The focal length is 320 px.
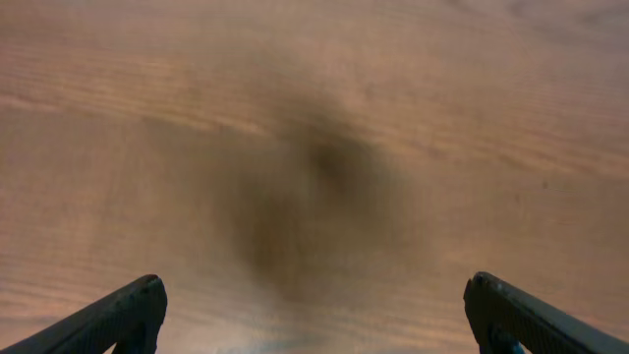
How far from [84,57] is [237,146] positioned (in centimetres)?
21.4

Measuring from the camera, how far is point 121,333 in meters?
0.075

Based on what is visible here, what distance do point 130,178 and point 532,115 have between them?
0.443 m

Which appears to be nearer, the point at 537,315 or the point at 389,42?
the point at 537,315

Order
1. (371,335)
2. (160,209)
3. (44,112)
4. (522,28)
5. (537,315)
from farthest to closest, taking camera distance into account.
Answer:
1. (522,28)
2. (44,112)
3. (160,209)
4. (371,335)
5. (537,315)

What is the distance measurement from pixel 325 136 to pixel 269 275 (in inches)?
5.98

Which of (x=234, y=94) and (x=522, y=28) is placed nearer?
(x=234, y=94)

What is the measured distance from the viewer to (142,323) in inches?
3.26

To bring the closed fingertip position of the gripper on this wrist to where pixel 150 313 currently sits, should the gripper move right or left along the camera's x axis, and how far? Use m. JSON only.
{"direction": "left", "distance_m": 0.045}

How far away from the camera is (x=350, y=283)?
283 millimetres

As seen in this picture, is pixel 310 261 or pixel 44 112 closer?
pixel 310 261

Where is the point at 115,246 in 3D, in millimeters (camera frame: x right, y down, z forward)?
(-178, 60, 280)

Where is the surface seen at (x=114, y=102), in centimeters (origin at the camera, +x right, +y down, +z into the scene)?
(-21.6, -8.1, 33.9)

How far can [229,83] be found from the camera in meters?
0.359

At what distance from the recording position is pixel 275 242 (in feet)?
0.960

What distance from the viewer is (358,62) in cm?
38.1

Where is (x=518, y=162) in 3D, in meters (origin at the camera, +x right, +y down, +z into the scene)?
(0.220, -0.017, 0.344)

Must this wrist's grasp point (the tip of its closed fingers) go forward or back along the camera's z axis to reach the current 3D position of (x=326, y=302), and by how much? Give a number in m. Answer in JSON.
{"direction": "forward", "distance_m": 0.181}

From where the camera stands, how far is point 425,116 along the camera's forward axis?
35.8 cm

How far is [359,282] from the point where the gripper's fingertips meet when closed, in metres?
0.202

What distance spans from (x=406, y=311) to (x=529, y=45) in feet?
1.237

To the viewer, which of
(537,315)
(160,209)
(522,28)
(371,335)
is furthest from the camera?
(522,28)

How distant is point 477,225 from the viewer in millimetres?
313

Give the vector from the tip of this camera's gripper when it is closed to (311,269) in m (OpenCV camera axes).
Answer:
(-0.004, 0.048, 0.190)

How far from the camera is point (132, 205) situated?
0.297 meters

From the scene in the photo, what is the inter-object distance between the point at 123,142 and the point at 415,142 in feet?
0.996

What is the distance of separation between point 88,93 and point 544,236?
49.7 cm
